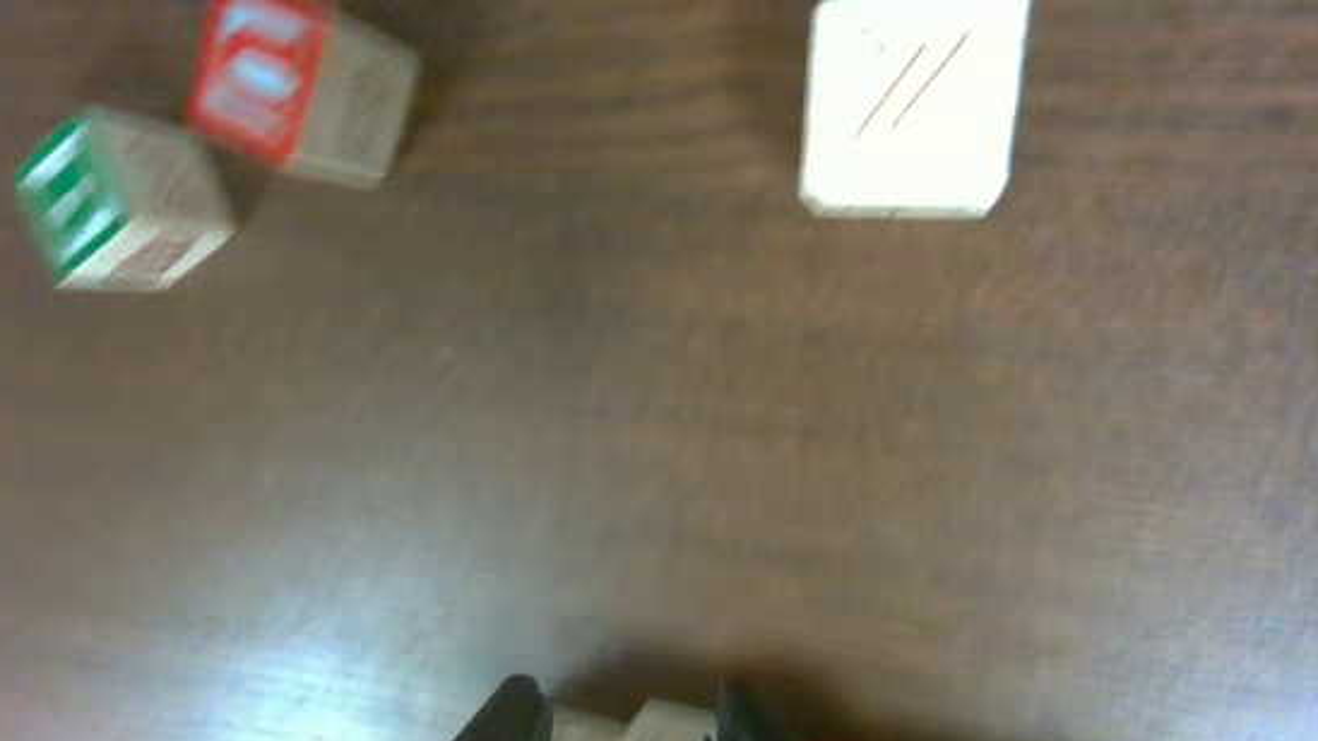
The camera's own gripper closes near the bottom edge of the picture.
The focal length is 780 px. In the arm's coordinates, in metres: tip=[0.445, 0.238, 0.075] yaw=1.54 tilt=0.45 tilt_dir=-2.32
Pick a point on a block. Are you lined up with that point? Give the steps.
Block: pixel (306, 75)
Where the gripper would land: (752, 545)
Error right in the picture ~ -0.087 m
Error up in the picture ~ 0.096 m
Picture right, in the arm's axes = (cos(yaw), sin(yaw)) = (cos(1.54), sin(1.54)) = (0.031, 1.000)
Picture up, in the arm's axes = (-sin(yaw), cos(yaw)) = (-1.000, 0.031)
Move = error right * picture right + error up * picture up = -0.087 * (0.031, 1.000) + 0.096 * (-1.000, 0.031) = (-0.099, -0.084) m
Target = tip + move = (0.445, 0.238) + (-0.099, -0.084) = (0.346, 0.154) m
Length of the move = sqrt((-0.099)**2 + (-0.084)**2) = 0.130 m
Lined up (within 0.02 m)? 0.130 >= 0.02, so no
